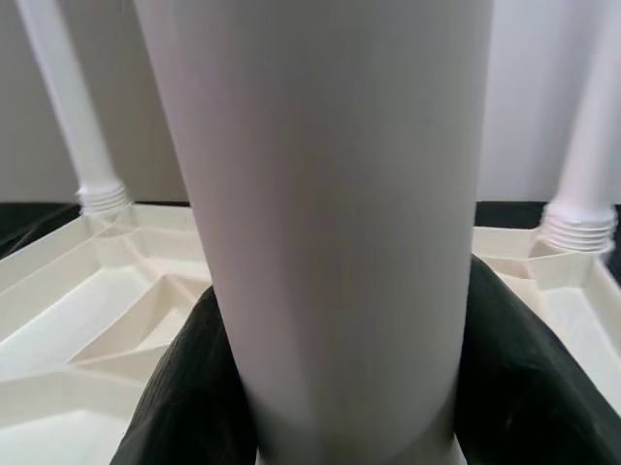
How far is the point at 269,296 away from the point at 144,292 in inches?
11.98

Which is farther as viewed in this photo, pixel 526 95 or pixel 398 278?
pixel 526 95

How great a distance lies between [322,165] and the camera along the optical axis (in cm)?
5.1

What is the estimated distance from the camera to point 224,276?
55mm

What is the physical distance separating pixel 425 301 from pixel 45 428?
0.22 meters

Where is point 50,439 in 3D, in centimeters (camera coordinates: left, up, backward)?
(12.6, -10.3, -19.1)

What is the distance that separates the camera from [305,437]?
0.191ft

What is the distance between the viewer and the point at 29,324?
272 mm

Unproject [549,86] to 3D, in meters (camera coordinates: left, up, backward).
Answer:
(-0.227, 0.135, -0.373)

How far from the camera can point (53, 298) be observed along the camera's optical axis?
299mm

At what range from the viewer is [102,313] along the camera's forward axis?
0.30 m

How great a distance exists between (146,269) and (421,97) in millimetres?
344

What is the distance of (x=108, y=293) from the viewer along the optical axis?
1.043 ft

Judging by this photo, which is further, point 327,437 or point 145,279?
point 145,279

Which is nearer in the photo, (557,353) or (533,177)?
(557,353)

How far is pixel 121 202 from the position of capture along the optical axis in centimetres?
38.9
